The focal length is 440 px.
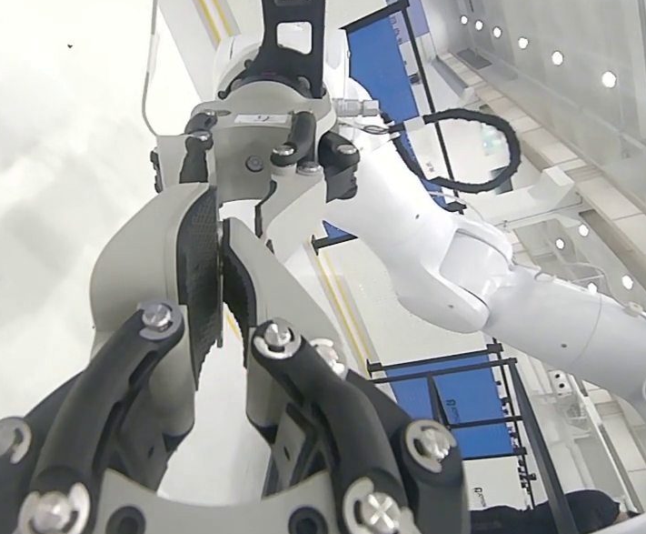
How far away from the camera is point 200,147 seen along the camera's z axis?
6.91 inches

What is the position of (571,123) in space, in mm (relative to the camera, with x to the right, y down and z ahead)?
(3783, -2210, 7300)

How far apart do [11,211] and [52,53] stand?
0.540 feet

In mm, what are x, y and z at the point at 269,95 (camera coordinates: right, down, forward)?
(-27, -90, 221)

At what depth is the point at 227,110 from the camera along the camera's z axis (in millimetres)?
217

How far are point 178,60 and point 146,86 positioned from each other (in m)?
0.156

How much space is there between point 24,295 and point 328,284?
13.644ft

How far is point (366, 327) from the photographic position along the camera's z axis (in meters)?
4.852

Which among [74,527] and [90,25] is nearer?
[74,527]

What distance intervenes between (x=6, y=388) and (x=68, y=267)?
0.105 m

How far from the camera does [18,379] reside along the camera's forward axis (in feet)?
0.826

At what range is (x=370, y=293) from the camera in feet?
14.920

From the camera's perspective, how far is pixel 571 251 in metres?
6.860

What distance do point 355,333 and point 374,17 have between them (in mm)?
3084

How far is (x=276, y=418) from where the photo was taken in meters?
0.094

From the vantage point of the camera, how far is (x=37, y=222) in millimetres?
286

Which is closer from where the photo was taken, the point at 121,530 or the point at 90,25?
the point at 121,530

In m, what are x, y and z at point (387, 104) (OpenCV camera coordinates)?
(0.474, -1.194, 3.277)

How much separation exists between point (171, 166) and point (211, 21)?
333.2cm

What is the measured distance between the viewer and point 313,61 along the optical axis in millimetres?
236
